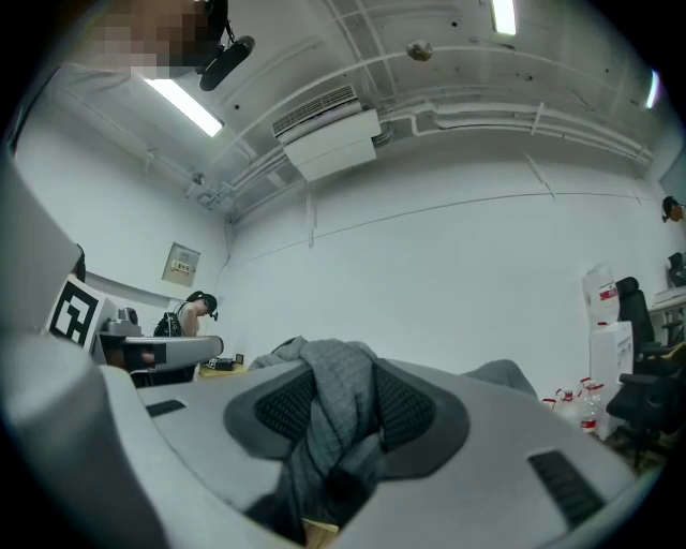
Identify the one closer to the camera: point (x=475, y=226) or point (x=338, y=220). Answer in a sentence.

Between point (x=475, y=226) and point (x=338, y=220), the one that comes first in depth is point (x=475, y=226).

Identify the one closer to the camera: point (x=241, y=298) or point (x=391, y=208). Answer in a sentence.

Between point (x=241, y=298) and point (x=391, y=208), the one that comes first in depth is point (x=391, y=208).

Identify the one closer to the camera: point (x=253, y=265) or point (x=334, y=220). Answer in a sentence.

Between point (x=253, y=265) and point (x=334, y=220), the one that comes first in depth is point (x=334, y=220).

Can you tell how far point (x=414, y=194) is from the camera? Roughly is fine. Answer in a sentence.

Point (x=414, y=194) sits 1.4 meters from the camera.

